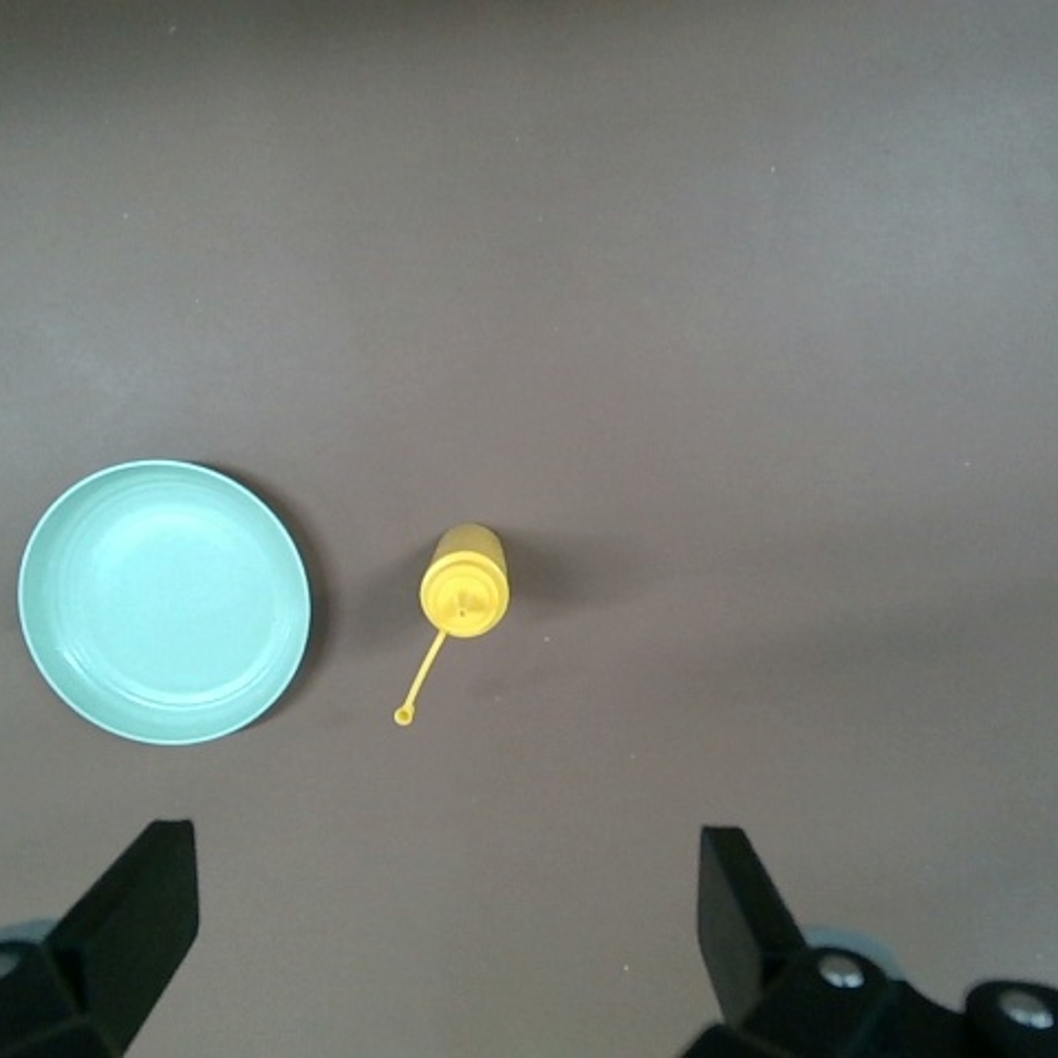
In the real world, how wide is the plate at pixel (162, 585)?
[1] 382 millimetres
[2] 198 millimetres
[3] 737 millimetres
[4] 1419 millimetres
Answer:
2
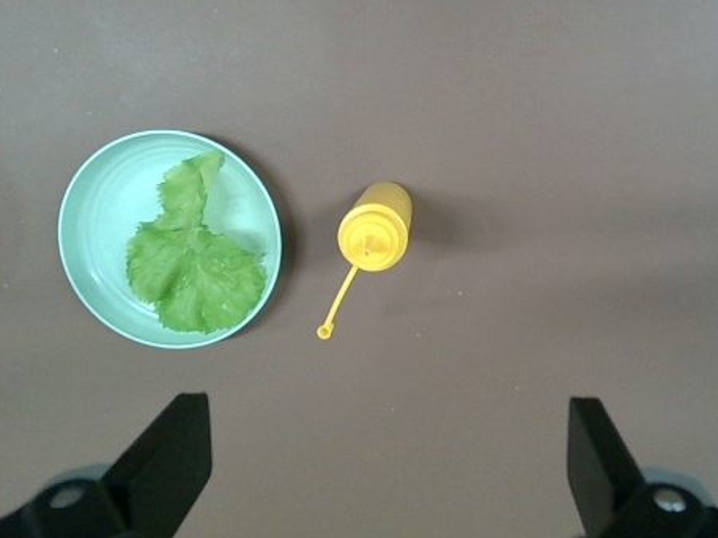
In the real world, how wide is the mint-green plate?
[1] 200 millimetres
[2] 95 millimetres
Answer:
1
